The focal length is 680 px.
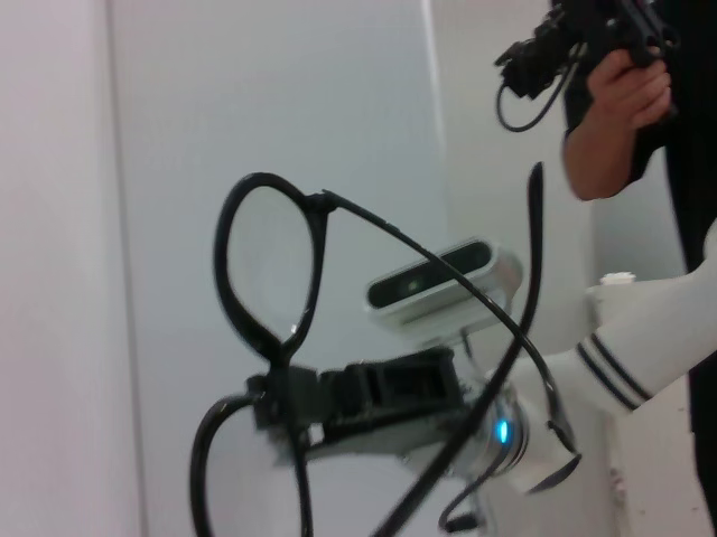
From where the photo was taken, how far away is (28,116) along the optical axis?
0.69 m

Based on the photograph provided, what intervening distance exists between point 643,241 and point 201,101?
2098mm

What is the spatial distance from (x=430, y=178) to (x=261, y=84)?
24.3 centimetres

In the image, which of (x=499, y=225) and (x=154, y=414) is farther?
(x=499, y=225)

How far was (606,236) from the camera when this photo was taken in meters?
2.57

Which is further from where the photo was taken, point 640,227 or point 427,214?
point 640,227

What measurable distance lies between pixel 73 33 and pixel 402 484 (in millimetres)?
650

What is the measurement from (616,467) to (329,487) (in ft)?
4.38

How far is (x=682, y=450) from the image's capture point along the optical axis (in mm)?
1783

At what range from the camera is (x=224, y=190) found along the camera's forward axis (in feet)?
2.76

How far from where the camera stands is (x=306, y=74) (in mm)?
834

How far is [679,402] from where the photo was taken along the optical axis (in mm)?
1791

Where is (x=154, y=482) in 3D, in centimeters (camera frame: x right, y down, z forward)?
(-23.6, 25.4, 82.5)

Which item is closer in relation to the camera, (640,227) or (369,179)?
(369,179)

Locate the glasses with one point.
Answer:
[279,324]

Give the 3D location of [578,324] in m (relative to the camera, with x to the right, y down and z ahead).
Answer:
(0.636, 0.149, 1.919)

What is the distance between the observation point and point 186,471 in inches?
32.18

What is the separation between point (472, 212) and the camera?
1753 millimetres
